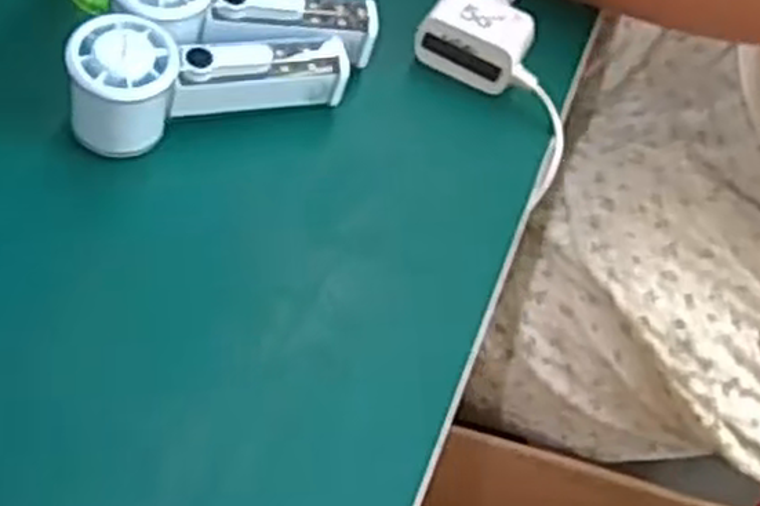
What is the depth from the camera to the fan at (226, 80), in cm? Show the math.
Edge pixels: (65, 72), (352, 72)
Physical span parallel to the image plane ~ 16.0 cm
Apparent span = 352 - 65 = 287 px
Focal length ~ 980 px
Distance = focal length * physical span / apparent span = 980 * 16.0 / 287 = 54.6 cm
